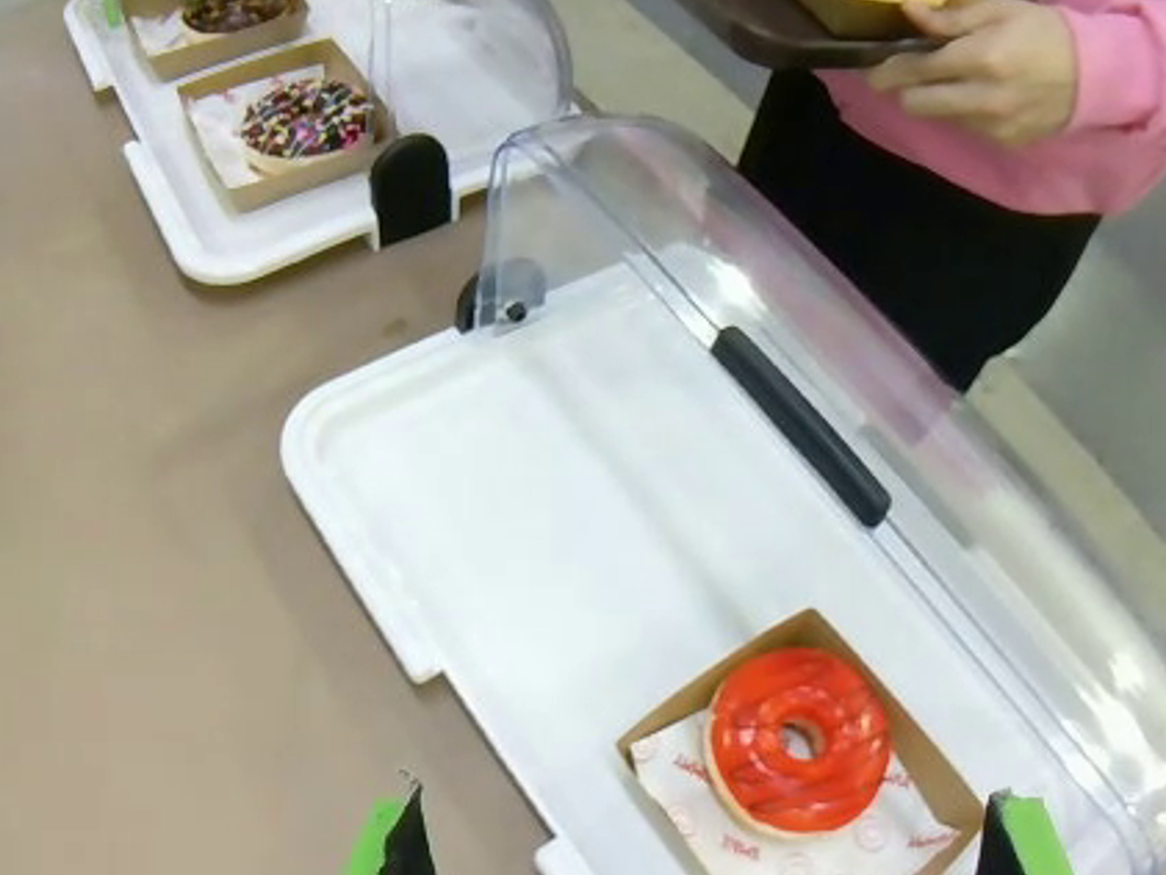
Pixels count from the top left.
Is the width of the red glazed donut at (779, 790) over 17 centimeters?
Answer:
No.
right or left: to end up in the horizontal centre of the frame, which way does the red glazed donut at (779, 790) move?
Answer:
Left.
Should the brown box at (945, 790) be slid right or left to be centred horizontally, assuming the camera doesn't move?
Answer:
Left.
